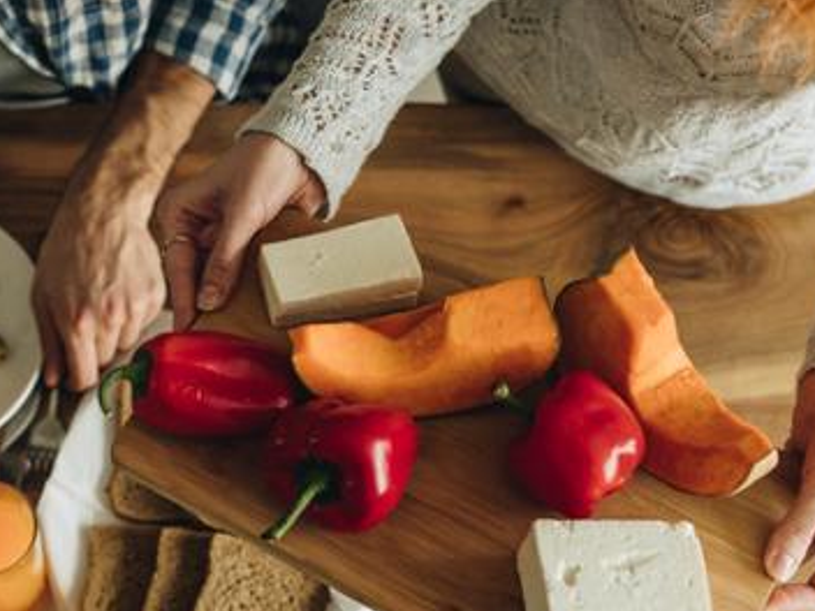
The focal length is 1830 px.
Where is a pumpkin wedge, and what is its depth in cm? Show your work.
Location: (434, 350)
Opposite edges: (297, 373), (556, 332)
Size in pixels = sqrt((556 - 297)**2 + (373 - 332)**2) = 262 px
Actual size ~ 16.6 cm
Depth = focal length * actual size / size in pixels = 1830 * 16.6 / 262 = 115.9 cm
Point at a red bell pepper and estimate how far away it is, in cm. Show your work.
Location: (204, 385)
Opposite edges: (100, 383), (295, 385)
Size in pixels = sqrt((295 - 100)**2 + (385 - 383)**2) = 195 px
Actual size ~ 12.3 cm
Depth = focal length * actual size / size in pixels = 1830 * 12.3 / 195 = 115.4 cm
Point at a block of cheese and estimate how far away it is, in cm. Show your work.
Location: (614, 593)
Opposite edges: (522, 586), (711, 602)
Size in pixels = sqrt((711 - 522)**2 + (602 - 586)**2) = 190 px
Actual size ~ 11.3 cm
Depth = focal length * actual size / size in pixels = 1830 * 11.3 / 190 = 108.8 cm
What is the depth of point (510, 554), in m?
1.14
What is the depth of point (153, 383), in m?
1.15
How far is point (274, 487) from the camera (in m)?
1.15
